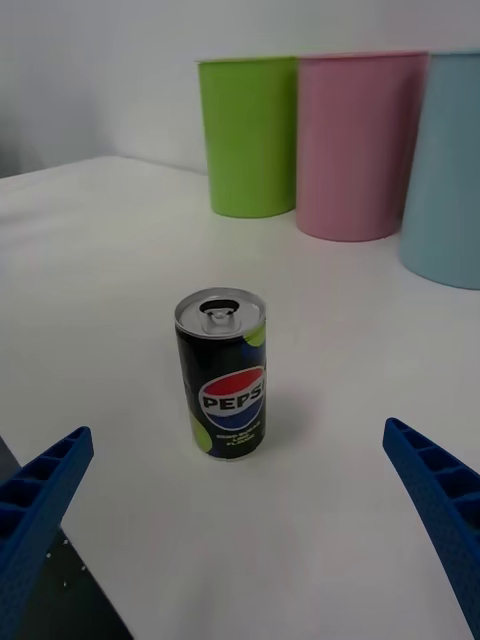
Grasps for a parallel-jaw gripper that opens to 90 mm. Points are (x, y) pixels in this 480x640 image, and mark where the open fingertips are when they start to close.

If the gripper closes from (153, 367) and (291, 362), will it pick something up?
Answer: Yes

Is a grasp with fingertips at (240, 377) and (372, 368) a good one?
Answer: No

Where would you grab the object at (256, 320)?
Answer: [[161, 356], [284, 347]]

